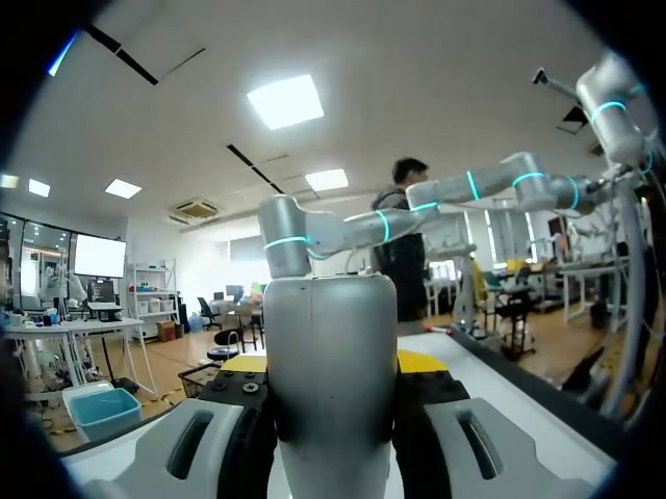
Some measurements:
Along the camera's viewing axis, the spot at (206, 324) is 4546 mm out.
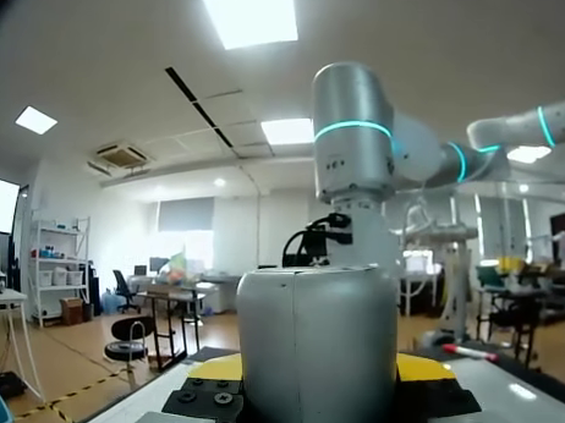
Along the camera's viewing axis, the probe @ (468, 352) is 363 mm out.
